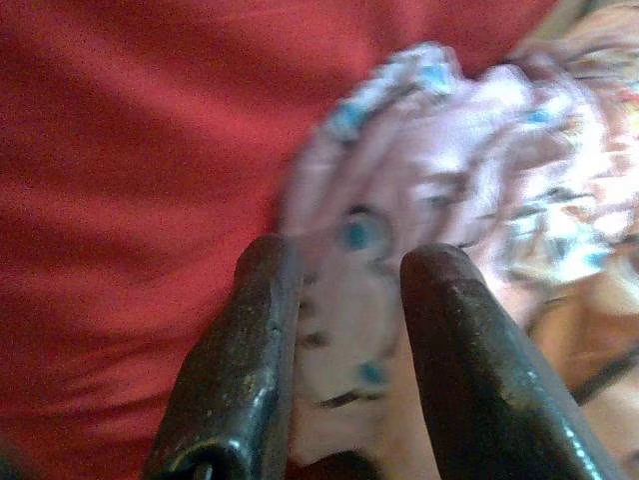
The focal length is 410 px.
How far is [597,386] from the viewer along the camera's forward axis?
239mm

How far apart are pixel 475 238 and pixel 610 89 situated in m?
0.486

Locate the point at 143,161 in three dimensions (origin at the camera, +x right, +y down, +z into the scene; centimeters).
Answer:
(-8.5, -3.7, 19.8)

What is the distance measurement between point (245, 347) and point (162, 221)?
198 millimetres

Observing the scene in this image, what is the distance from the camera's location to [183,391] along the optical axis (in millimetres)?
58

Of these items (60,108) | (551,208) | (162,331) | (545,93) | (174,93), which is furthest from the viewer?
(545,93)

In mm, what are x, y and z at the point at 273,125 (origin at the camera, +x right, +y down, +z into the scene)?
(-31, -76, 275)

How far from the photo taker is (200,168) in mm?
234

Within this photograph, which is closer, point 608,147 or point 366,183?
point 366,183

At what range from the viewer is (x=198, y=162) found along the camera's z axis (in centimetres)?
22.9

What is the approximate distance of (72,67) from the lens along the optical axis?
0.143m

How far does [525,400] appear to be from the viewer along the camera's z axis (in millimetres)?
55

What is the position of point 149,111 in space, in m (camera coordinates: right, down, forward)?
(-0.075, -0.056, 0.179)

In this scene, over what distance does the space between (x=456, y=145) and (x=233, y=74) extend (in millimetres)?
234

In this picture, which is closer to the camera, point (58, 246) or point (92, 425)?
point (58, 246)

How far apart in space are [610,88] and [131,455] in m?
0.803

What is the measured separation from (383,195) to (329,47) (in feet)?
0.434

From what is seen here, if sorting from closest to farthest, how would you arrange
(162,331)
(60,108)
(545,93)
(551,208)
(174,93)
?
(60,108), (174,93), (162,331), (551,208), (545,93)

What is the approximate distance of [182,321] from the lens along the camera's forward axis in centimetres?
32.3

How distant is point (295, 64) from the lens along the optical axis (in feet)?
0.809

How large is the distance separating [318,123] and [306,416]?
287mm

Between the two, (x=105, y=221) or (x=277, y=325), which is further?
(x=105, y=221)

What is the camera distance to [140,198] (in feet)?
0.702
